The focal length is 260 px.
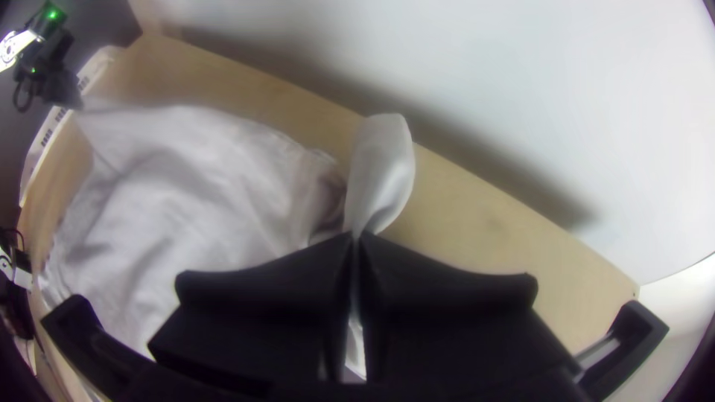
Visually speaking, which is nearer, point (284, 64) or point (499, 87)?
point (499, 87)

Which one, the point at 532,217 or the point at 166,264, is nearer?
the point at 166,264

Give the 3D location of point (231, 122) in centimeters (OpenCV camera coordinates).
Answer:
(-12.6, -4.8, 22.9)

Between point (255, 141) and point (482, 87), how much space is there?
272 mm

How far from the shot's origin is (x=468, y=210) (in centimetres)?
23.0

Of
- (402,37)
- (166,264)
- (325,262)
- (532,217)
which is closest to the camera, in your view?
(325,262)

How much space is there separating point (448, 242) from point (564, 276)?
0.493ft

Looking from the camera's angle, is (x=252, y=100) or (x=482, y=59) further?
(x=252, y=100)

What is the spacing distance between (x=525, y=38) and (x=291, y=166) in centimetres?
27.0

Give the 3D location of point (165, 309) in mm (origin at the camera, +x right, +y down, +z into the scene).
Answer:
(-194, 140, 174)

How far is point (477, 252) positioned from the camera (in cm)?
21.0

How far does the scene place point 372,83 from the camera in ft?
1.29

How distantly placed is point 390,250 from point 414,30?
290 millimetres

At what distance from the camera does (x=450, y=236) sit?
21.9cm

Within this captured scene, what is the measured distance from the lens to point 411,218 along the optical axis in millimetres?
227

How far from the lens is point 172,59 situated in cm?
35.8

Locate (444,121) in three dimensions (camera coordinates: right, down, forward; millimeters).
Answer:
(132, -75, 373)

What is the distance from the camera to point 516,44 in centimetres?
21.2

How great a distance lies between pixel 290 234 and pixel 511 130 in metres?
0.31

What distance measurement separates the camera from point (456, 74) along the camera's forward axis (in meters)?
0.29

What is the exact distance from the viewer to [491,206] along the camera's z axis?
23.1 centimetres

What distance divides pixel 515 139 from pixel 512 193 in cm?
13.4

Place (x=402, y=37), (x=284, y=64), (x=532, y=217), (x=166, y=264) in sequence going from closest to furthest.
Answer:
(x=166, y=264) → (x=532, y=217) → (x=402, y=37) → (x=284, y=64)
